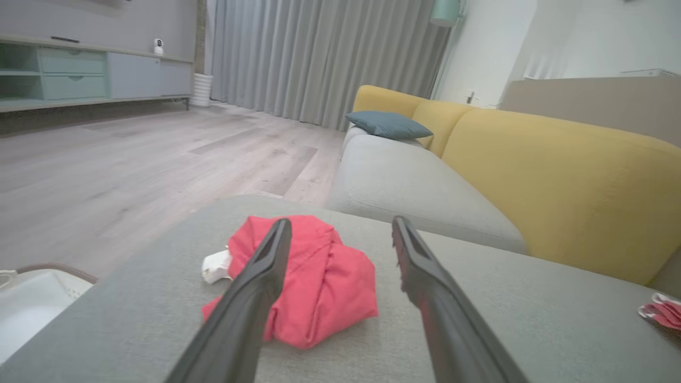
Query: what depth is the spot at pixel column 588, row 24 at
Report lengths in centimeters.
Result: About 141.5 cm
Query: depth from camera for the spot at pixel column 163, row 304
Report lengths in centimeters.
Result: About 25.6 cm
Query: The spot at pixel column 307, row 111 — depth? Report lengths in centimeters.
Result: About 370.7 cm
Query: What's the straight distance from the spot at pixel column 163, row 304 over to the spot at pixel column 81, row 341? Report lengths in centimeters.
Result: About 6.6 cm
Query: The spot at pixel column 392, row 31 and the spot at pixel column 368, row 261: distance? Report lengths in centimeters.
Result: About 379.5 cm
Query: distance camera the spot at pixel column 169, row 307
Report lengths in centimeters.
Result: About 25.4 cm
